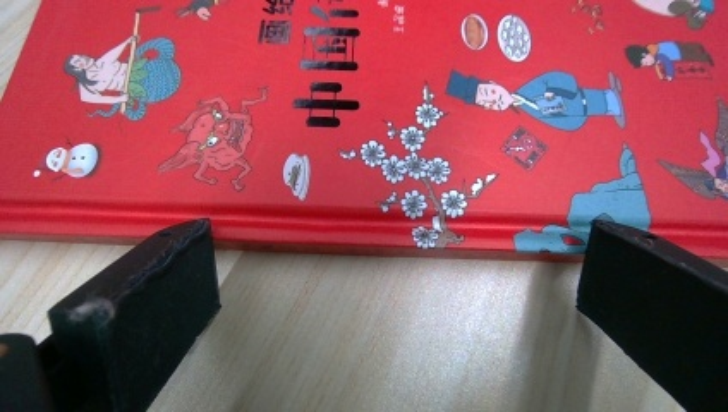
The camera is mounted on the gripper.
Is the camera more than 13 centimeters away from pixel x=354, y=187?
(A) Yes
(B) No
B

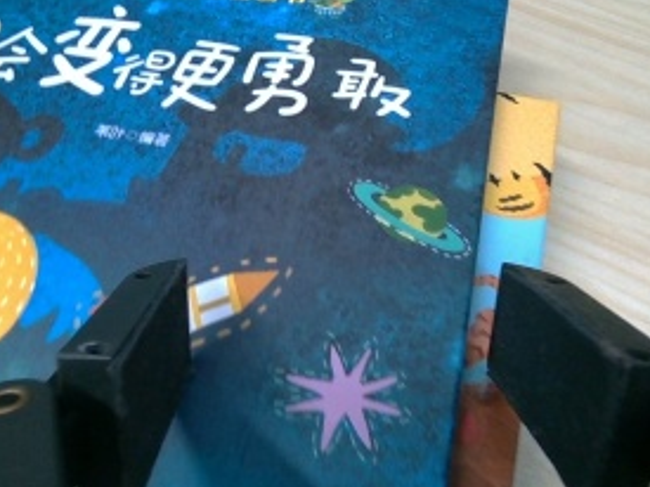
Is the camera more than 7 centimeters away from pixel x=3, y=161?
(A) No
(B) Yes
B

